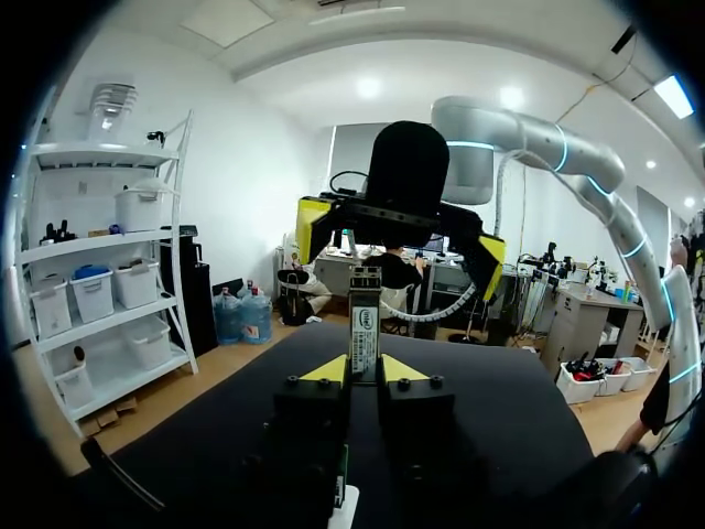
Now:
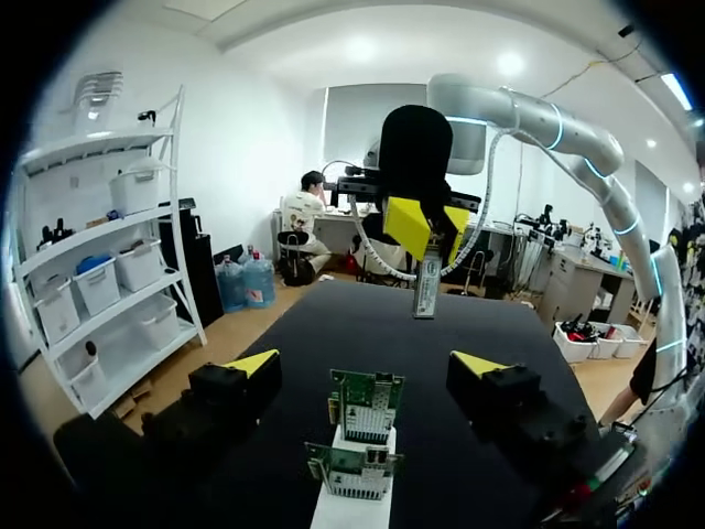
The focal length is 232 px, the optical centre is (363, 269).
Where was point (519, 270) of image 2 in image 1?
[523, 312]
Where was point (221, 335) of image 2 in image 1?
[213, 366]
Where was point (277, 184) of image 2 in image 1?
[279, 221]
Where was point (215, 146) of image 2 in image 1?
[221, 176]
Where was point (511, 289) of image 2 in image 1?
[515, 332]
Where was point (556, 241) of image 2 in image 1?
[561, 280]
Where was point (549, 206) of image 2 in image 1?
[552, 244]
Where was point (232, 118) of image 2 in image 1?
[240, 150]
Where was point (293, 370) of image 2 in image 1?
[259, 412]
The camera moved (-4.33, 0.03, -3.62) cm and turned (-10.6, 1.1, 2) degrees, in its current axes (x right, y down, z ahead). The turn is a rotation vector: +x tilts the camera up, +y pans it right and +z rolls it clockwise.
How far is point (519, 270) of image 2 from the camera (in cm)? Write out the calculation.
In image 1: (523, 312)
Lens distortion: too large to triangulate
Estimated depth: about 225.3 cm
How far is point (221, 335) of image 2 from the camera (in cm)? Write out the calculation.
In image 1: (213, 366)
Lens distortion: too large to triangulate
Estimated depth: about 147.5 cm
